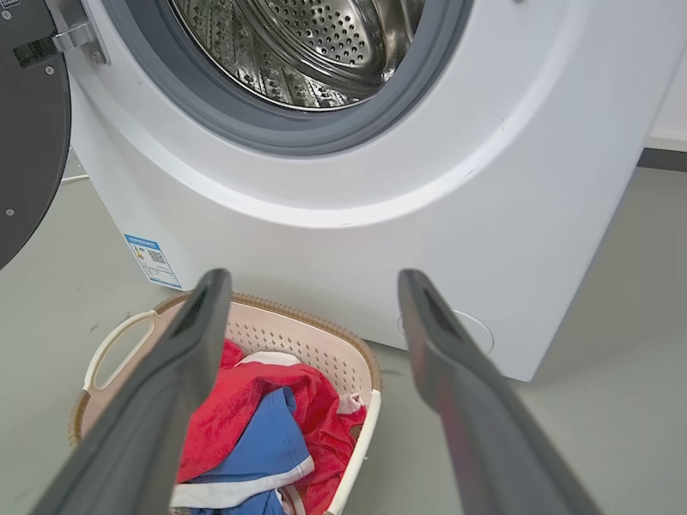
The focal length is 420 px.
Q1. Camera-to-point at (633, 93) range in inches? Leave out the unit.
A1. 11.3

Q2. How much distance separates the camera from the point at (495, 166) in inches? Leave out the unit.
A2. 13.9

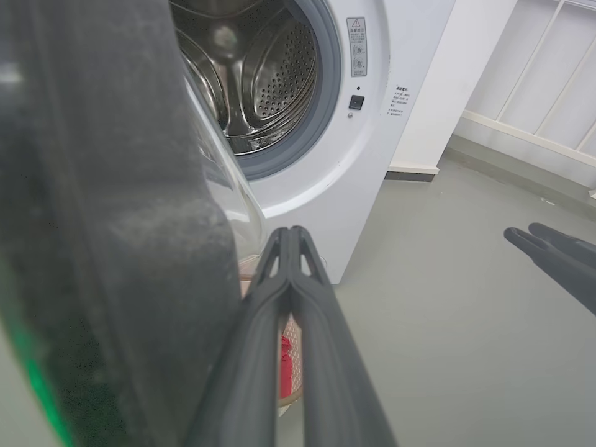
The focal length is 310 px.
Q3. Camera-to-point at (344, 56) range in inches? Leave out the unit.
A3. 17.4

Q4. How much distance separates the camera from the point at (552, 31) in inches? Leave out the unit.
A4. 52.6

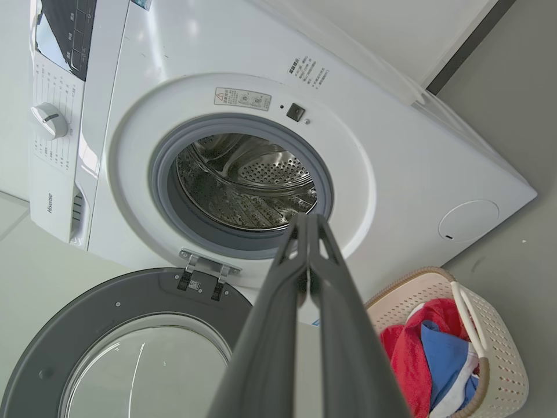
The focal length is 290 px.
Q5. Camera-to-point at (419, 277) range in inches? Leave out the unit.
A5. 20.3

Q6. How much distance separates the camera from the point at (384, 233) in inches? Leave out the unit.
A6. 21.6

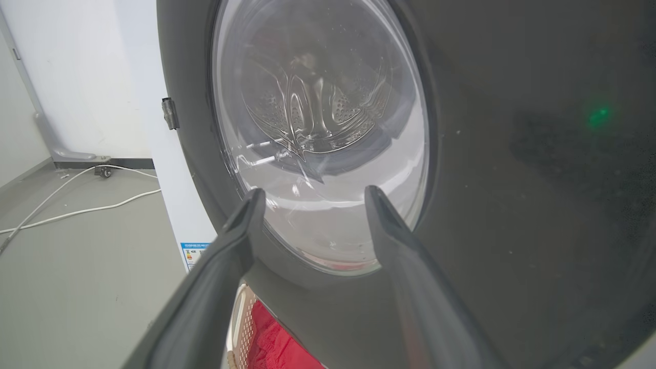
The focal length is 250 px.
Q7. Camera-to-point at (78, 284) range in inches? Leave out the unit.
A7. 23.5

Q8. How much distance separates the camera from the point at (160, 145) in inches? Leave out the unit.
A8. 17.0

